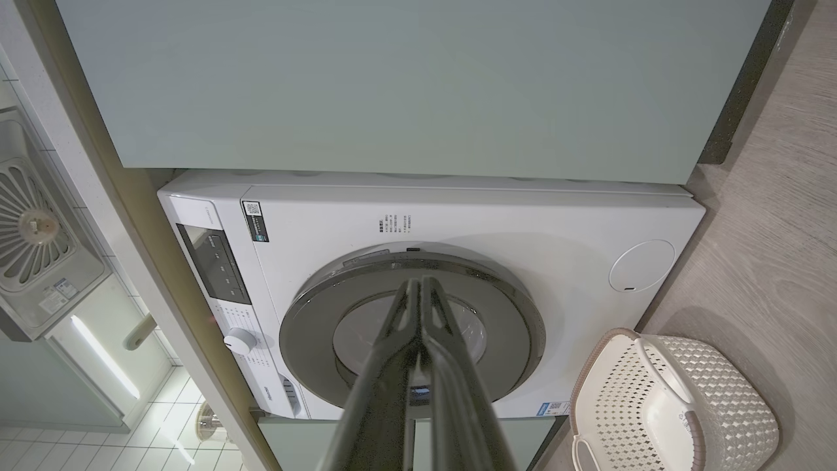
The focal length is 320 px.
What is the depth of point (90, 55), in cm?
34.4
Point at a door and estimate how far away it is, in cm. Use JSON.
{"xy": [308, 340], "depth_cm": 58.0}
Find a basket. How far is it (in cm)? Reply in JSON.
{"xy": [719, 393], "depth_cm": 39.2}
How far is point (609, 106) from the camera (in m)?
0.394
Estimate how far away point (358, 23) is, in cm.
33.6
